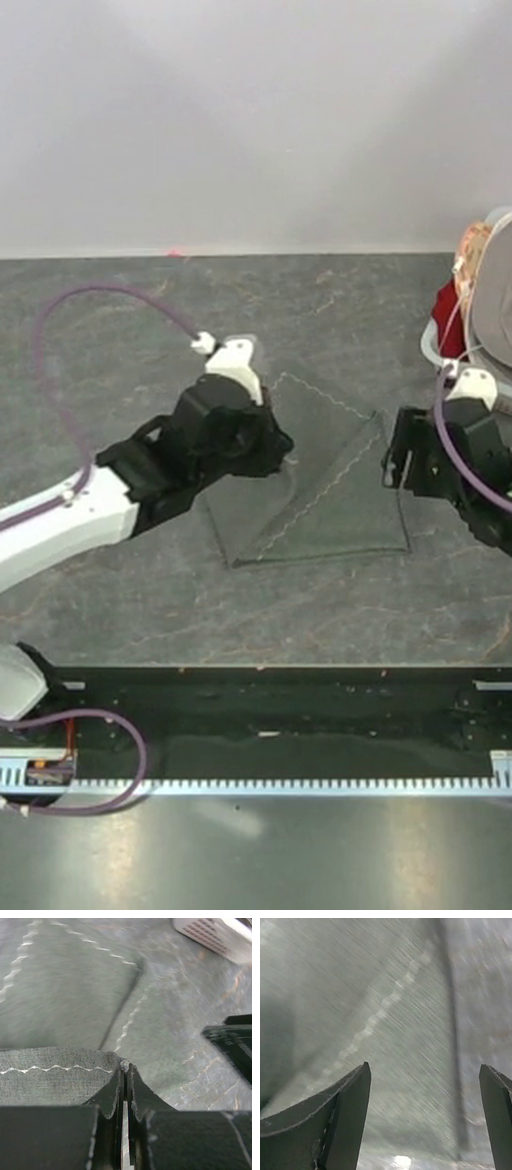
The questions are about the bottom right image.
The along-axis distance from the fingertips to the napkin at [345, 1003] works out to 12 cm.
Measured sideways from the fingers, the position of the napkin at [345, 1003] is 8 cm to the left.
